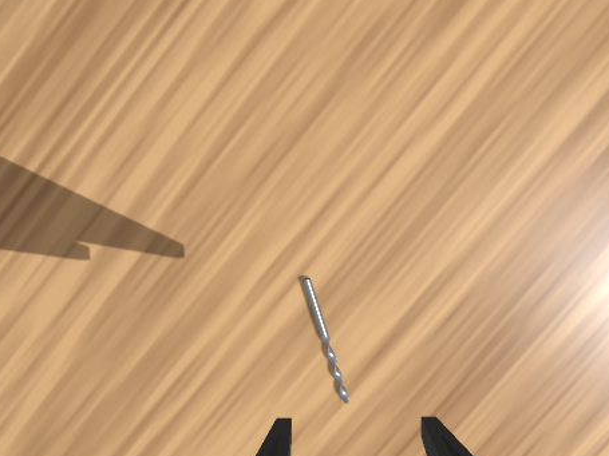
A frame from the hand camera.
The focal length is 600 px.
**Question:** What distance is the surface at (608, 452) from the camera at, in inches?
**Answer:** 9.3 in

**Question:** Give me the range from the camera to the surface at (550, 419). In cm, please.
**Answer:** 23.4 cm

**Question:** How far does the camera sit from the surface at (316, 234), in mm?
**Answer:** 222 mm

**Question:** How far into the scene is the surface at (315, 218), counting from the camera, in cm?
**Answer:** 22.1 cm

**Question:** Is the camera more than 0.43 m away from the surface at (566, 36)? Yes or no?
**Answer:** no

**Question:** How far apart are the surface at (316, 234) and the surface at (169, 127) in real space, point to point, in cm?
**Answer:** 6.6 cm

